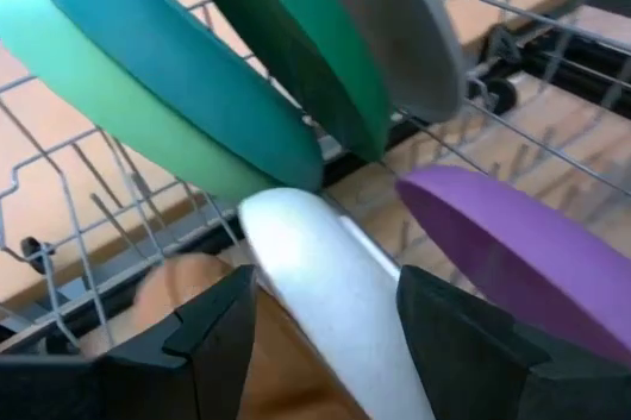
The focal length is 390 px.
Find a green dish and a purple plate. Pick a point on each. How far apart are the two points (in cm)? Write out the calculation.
Green dish: at (38, 35), depth ≈ 18.2 cm
Purple plate: at (573, 273), depth ≈ 12.7 cm
Difference in the image plane ≈ 23.8 cm
Depth difference = 18.2 − 12.7 = 5.5 cm
Straight-line distance = √(difference in the image plane² + depth difference²) = √(23.8² + 5.5²) = 24.4 cm
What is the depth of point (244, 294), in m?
0.09
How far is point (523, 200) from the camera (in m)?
0.15
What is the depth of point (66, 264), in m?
0.41
